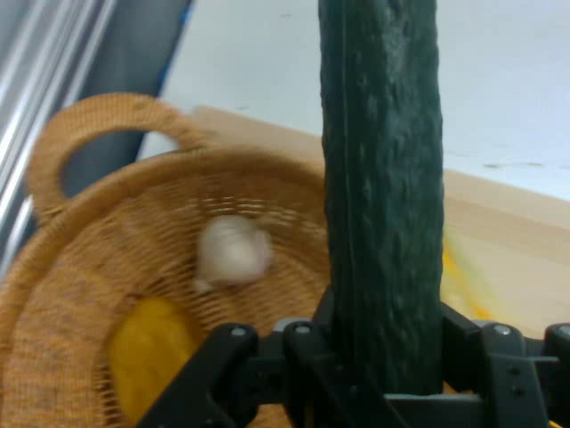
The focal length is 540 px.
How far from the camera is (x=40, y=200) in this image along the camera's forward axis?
0.316 meters

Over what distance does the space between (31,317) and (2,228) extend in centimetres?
14.2

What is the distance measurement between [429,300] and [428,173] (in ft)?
0.107

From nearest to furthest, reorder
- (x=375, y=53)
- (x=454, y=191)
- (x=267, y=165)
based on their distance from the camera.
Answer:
(x=375, y=53) < (x=267, y=165) < (x=454, y=191)

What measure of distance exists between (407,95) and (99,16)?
1.392 ft

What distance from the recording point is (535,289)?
1.177ft

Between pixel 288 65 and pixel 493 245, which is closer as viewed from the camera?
pixel 493 245

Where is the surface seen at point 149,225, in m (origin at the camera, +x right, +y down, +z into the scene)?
(-0.092, 0.008, 0.364)

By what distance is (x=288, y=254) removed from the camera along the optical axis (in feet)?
1.198

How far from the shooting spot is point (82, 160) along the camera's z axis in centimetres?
40.0

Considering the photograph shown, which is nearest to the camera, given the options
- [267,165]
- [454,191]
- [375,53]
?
[375,53]

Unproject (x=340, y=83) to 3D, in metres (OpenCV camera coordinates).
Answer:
(0.014, -0.033, 0.136)

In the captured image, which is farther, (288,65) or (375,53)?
(288,65)

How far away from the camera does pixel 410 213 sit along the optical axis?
0.133m

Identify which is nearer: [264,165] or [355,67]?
[355,67]

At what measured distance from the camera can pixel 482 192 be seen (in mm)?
386

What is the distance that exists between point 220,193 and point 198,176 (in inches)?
0.79

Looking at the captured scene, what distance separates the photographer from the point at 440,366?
0.472 ft

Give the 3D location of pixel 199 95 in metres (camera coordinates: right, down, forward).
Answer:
(-0.070, -0.096, 0.438)

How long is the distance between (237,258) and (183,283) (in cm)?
5.6

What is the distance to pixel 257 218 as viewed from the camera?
0.359m

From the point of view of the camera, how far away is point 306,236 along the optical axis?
35.8 centimetres
